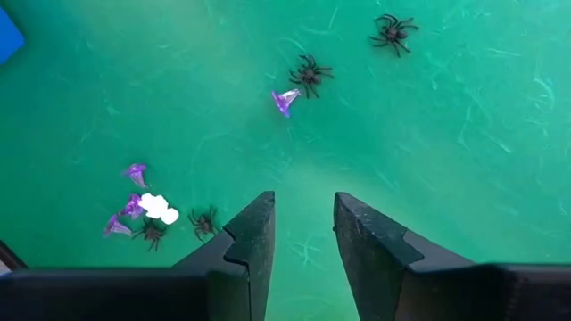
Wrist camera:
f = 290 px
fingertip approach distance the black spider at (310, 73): 6 in
